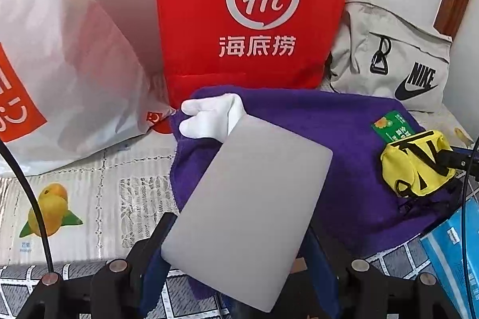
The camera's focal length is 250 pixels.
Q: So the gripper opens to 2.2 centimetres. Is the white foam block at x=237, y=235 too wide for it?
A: yep
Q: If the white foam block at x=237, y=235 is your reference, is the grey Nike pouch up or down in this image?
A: up
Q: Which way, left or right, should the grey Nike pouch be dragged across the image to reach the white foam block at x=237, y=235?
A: left
